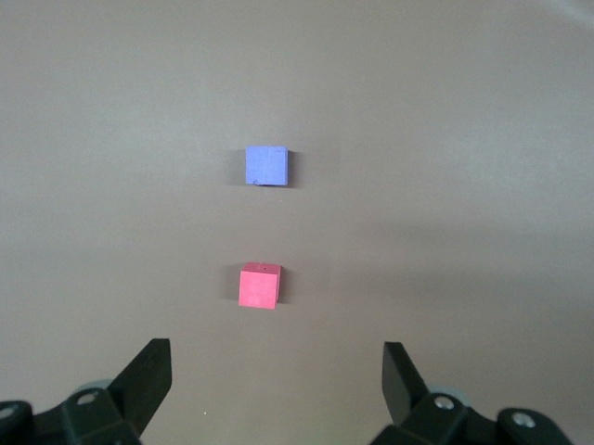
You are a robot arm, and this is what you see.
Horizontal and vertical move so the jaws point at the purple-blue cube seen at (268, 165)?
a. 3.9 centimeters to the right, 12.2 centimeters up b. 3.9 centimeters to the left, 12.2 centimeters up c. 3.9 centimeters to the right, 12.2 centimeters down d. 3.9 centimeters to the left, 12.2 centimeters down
b.
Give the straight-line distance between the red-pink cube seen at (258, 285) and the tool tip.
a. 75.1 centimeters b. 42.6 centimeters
b.
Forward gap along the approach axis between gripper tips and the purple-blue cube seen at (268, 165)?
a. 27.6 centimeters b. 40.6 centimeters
b.
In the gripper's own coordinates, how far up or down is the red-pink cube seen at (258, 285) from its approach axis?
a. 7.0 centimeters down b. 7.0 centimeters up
a.
